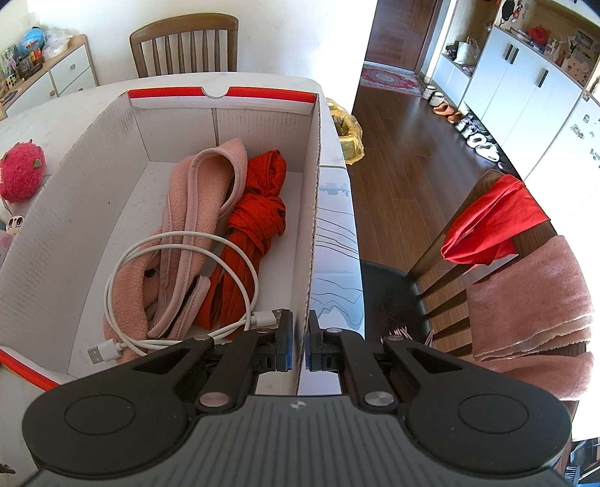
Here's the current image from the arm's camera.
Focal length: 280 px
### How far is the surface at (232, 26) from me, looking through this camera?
That's 29.9 inches.

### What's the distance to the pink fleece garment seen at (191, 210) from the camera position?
It's 8.5 inches away.

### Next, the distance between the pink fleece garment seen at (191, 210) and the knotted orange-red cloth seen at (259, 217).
roughly 2.2 inches

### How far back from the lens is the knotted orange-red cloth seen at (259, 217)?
It's 8.9 inches away.

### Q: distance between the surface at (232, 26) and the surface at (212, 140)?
roughly 33.8 inches

